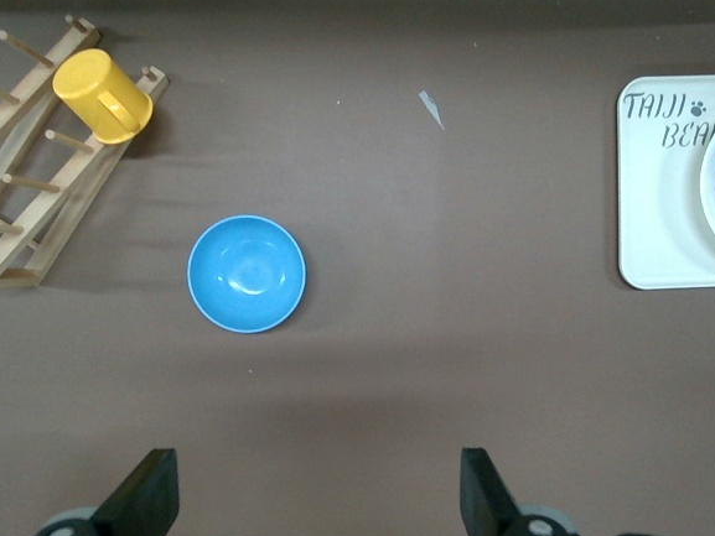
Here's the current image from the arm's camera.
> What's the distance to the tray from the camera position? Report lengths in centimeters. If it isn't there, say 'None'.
Approximately 61.3 cm.
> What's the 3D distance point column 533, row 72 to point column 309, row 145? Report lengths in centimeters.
It's about 29.4 cm.
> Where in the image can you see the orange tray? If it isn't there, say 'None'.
None
